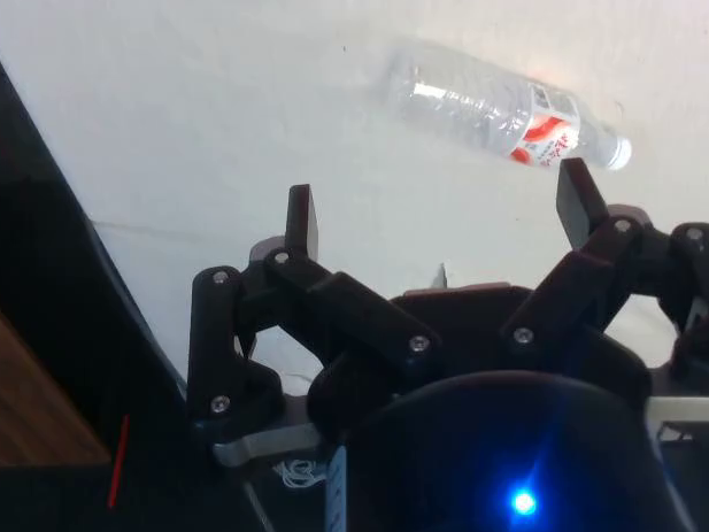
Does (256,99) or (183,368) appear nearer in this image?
(256,99)

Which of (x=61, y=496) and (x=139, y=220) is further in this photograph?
(x=61, y=496)

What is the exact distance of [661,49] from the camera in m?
0.604

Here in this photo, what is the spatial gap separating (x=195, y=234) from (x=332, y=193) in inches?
6.36

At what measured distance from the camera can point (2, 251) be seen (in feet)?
4.503

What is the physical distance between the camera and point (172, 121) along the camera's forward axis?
645 mm

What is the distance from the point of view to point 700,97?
643 mm

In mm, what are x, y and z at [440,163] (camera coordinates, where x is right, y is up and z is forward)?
(85, 101, 694)

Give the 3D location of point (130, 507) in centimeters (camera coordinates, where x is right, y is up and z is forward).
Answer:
(-40.4, -43.6, 126.1)

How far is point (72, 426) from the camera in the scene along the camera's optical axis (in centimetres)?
118.0

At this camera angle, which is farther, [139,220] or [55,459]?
[55,459]

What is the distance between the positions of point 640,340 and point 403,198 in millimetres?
437

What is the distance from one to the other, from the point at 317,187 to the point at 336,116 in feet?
0.298

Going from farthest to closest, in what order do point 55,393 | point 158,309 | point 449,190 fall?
point 55,393 → point 158,309 → point 449,190

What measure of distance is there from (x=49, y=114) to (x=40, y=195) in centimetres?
87.3

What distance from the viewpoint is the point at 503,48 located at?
0.598 m

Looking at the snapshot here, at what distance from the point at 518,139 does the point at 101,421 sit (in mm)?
998

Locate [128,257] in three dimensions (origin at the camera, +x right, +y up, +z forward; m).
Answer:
(-0.255, 0.009, 0.790)

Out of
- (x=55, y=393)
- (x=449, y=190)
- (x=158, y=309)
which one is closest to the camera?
(x=449, y=190)

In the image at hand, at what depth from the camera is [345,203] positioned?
0.732 m

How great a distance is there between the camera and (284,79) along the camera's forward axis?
61.4 centimetres

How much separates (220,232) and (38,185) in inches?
33.23

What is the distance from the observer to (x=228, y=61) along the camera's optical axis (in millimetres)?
598
